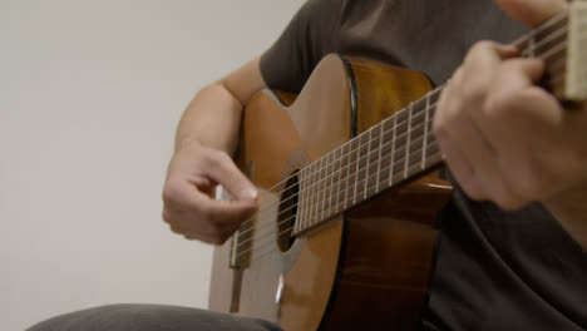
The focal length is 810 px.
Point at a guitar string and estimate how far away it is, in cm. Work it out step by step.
Location: (376, 151)
Opposite edges: (243, 251), (565, 43)
Size in the image = √((565 - 243)² + (251 - 43)²) = 383 px
Actual size ≈ 36.6 cm
Distance from the camera = focal length · actual size / size in the image = 810 · 36.6 / 383 = 77.4 cm
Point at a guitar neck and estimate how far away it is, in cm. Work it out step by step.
Location: (408, 141)
Opposite edges: (292, 231), (581, 35)
Size in the image = √((581 - 292)² + (231 - 35)²) = 349 px
Actual size ≈ 32.3 cm
Distance from the camera = focal length · actual size / size in the image = 810 · 32.3 / 349 = 75.0 cm
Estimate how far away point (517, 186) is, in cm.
59.7
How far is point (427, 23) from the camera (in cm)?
96.8
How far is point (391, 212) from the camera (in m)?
0.816
